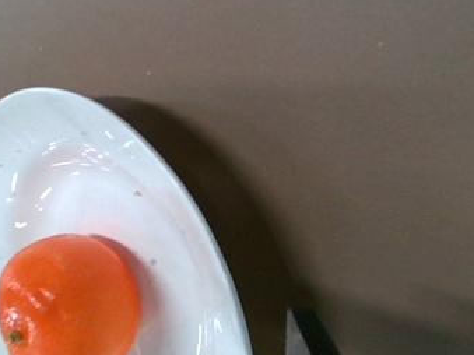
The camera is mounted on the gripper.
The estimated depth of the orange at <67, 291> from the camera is 25 cm.
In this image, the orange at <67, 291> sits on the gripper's left.
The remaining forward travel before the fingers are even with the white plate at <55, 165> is 14 cm.
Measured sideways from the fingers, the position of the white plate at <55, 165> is 5 cm to the left.
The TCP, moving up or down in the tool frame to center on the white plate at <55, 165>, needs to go 2 cm up.
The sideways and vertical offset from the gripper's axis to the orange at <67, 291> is 4 cm to the left and 3 cm down.
